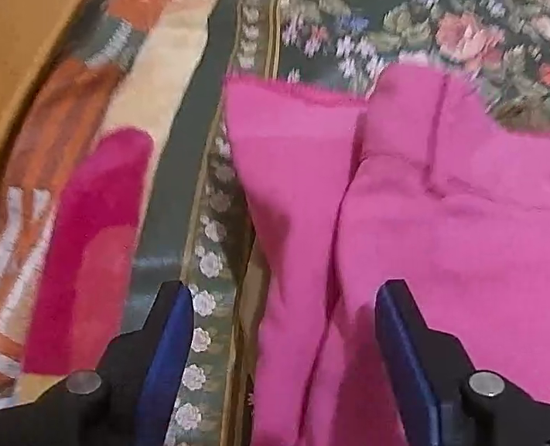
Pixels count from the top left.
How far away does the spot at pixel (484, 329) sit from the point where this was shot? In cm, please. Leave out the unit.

13.5

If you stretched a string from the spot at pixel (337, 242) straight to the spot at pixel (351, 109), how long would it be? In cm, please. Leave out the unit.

6.2

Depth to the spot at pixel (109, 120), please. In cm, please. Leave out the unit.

30.3

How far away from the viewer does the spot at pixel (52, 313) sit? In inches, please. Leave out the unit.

8.1

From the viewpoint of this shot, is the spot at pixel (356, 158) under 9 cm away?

no

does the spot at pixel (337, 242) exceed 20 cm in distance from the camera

no

